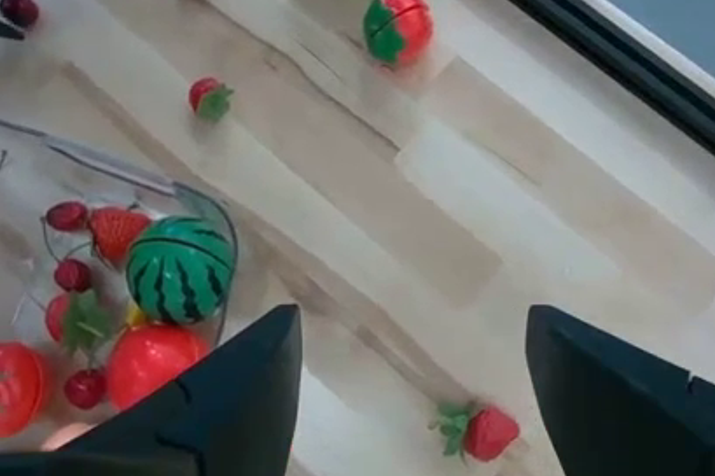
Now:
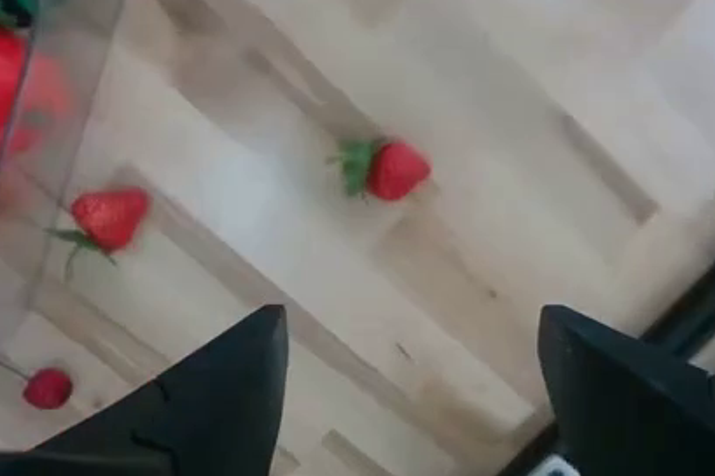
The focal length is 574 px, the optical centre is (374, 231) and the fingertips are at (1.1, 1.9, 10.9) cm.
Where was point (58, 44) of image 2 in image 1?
[213, 331]
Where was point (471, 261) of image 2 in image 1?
out of view
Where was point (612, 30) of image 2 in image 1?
[665, 302]
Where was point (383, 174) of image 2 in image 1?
[479, 436]
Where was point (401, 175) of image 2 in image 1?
[495, 437]
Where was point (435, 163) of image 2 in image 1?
[523, 423]
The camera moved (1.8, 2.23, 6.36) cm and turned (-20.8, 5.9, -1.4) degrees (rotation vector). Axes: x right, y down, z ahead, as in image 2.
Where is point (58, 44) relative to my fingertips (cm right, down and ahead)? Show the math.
Match in image 1: (213, 331)
Lens distortion: small
Corrected for the turn = (213, 331) rotated by (20.8, -5.9, 1.4) degrees = (146, 115)
Shift in x = 146 - 58 = 88 px
Pixels from centre = 146 - 374 = -228 px
Depth = (focal length * move right - pixels from centre * move ahead) / shift = (574 * 1.8 - (-228) * 6.36) / 88 = (1033.2 - (-1450.08)) / 88 = 2483.28 / 88 = 28.2 cm
Right of the camera: about -15.7 cm
Down from the camera: about -9.3 cm
Offset = (right, down, depth) - fingertips = (-15.7, -9.3, 28.2) - (1.1, 1.9, 10.9) = (-16.8, -11.2, 17.3) cm
Between the fingers? no
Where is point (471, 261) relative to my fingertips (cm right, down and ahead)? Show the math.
Match in image 1: out of view, so can't triangulate
Depth: about 31.8 cm
Right of the camera = (x - centre x) * depth / focal length = (471 - 374) * 31.8 / 574 = 5.4 cm
Down from the camera = (y - centre y) * depth / focal length = (261 - 231) * 31.8 / 574 = 1.7 cm
Offset = (right, down, depth) - fingertips = (5.4, 1.7, 31.8) - (1.1, 1.9, 10.9) = (4.3, -0.2, 20.9) cm
Between the fingers? no
